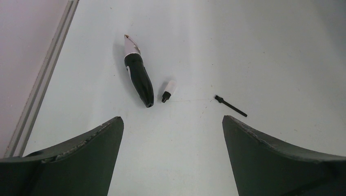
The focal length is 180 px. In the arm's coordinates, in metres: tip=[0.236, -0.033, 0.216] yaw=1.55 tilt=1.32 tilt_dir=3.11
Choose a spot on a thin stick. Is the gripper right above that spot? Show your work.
Thin stick: at (230, 106)
Spot straight below the gripper: (169, 155)
Offset right in the image ≈ 0.135 m
Offset up in the image ≈ 0.107 m
Image right, in the arm's axes = (cos(yaw), sin(yaw)) = (cos(1.55), sin(1.55)) = (0.021, 1.000)
Image up, in the arm's axes = (-sin(yaw), cos(yaw)) = (-1.000, 0.021)
Move = offset right * image right + offset up * image up = 0.135 * (0.021, 1.000) + 0.107 * (-1.000, 0.021) = (-0.104, 0.137) m
New position = tip + move = (0.236, -0.033) + (-0.104, 0.137) = (0.132, 0.104) m
Distance to move = sqrt((-0.104)^2 + 0.137^2) = 0.172 m
Lined up (within 0.02 m)? 0.172 >= 0.02, so no
